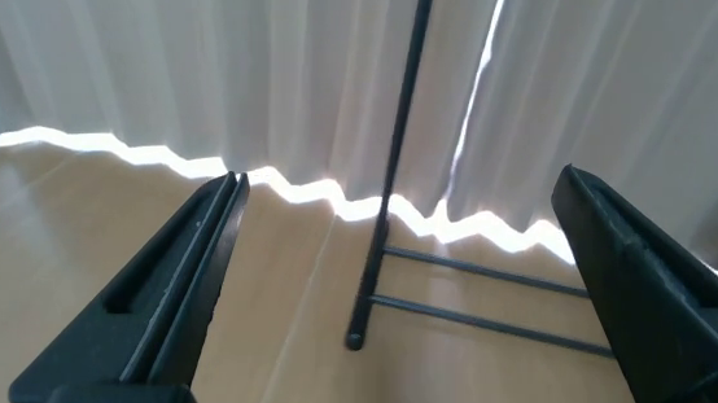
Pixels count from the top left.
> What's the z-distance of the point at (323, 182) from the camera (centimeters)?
123.9 centimeters
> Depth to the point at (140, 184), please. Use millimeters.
1237 millimeters
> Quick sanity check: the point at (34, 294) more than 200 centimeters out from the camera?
No
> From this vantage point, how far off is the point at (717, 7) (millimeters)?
753 millimeters
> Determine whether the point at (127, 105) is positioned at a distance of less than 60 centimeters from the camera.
No
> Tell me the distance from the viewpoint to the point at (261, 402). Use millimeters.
797 millimeters
